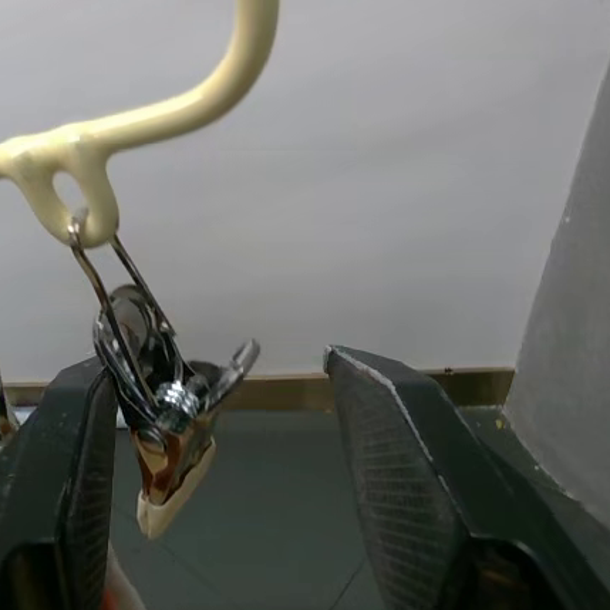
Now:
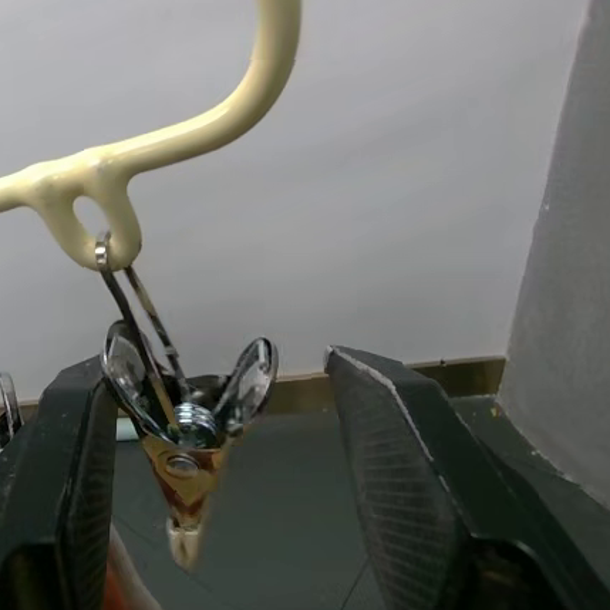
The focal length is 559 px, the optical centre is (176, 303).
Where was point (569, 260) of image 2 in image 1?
[586, 275]
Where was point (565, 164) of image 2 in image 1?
[588, 176]
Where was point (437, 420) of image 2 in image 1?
on the gripper
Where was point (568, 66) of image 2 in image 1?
[599, 75]
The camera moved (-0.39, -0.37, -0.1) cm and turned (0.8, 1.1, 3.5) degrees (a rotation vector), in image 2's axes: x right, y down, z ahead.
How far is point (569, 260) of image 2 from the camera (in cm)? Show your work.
Same point in image 1: (586, 275)
Lens distortion: too large to triangulate
Depth by eye ≈ 75.6 cm
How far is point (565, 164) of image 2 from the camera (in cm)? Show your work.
Same point in image 1: (588, 176)
Lens distortion: too large to triangulate
Depth by eye ≈ 71.3 cm
